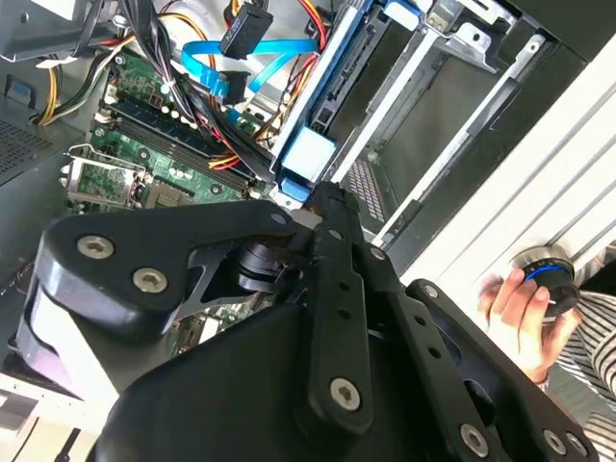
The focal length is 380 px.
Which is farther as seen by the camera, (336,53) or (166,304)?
(336,53)

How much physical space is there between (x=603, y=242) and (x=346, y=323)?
18.78 inches

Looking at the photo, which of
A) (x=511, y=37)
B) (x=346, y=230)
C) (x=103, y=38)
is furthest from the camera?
(x=103, y=38)

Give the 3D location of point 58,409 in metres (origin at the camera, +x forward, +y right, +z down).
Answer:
(0.326, -0.214, 0.156)

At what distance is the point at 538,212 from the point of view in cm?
41.0

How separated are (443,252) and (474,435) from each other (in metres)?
0.395

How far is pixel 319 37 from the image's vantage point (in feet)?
0.804

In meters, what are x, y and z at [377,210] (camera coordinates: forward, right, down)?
(0.277, 0.052, -0.014)

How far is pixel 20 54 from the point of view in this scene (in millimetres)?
203

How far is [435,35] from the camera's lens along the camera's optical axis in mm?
183

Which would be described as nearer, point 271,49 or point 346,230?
point 346,230

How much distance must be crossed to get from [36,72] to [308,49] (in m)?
0.263

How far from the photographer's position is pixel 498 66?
17.8cm

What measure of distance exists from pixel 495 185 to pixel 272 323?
0.381m

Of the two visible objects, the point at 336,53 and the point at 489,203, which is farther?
the point at 489,203

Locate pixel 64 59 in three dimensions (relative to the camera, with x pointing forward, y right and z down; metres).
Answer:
(0.249, -0.160, -0.112)

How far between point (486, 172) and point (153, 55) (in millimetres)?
226

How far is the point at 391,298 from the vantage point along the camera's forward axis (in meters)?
0.099

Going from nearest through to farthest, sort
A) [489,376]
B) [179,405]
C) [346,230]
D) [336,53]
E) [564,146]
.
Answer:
[179,405] → [489,376] → [346,230] → [336,53] → [564,146]

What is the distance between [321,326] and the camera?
0.247 feet

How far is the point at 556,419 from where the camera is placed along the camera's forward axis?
0.280 ft

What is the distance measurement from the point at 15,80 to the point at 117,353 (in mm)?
391

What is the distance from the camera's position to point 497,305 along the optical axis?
427 mm
